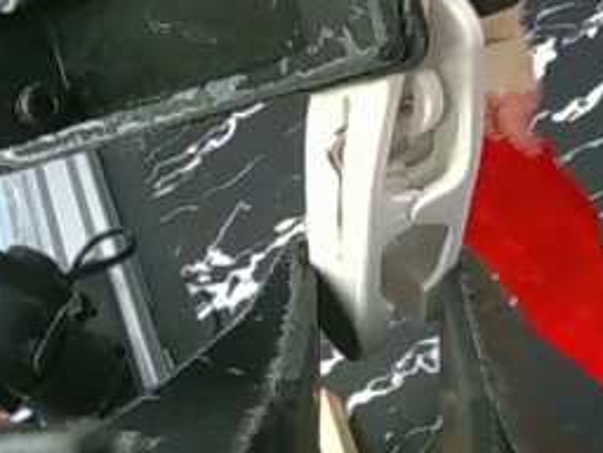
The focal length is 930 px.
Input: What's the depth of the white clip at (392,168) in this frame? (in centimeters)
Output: It's roughly 11.4 cm from the lens.
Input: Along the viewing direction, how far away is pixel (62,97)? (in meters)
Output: It's roughly 0.148 m from the lens.
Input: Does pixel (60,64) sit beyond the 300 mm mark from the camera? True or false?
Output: False
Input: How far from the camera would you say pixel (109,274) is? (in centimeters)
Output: Roughly 70.2 cm from the viewpoint.
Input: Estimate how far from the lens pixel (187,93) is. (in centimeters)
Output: I'd say 12.5 cm.
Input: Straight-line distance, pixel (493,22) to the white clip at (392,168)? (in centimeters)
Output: Around 2.3 cm, point to point.
